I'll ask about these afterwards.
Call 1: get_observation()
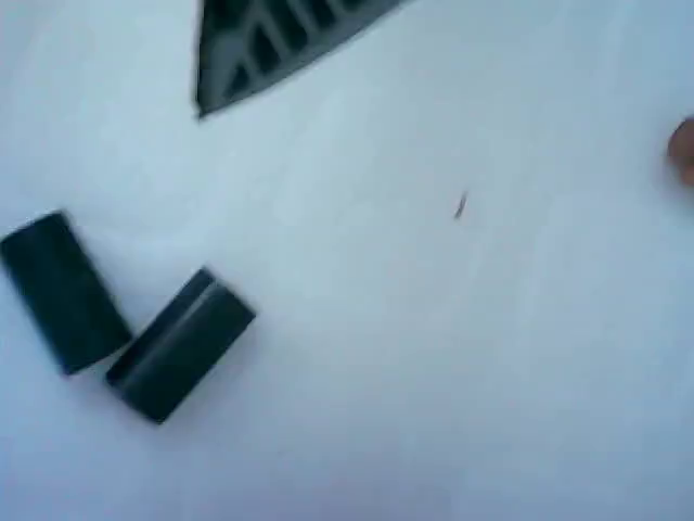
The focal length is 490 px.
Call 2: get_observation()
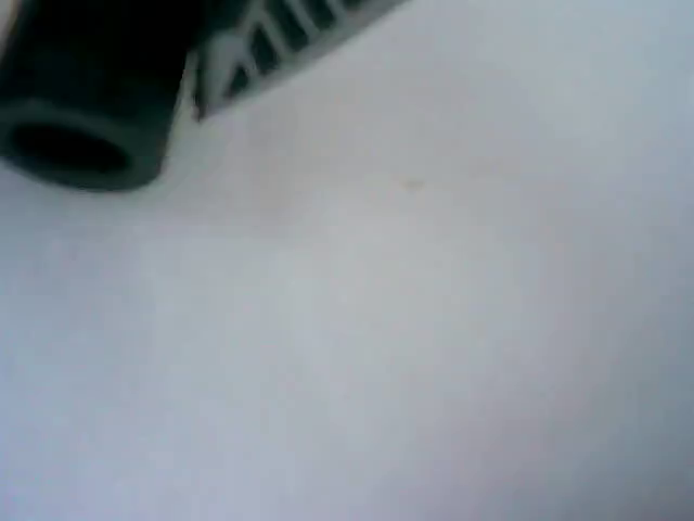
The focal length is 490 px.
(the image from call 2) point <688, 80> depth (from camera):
11.8 cm
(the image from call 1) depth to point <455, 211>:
27.9 cm
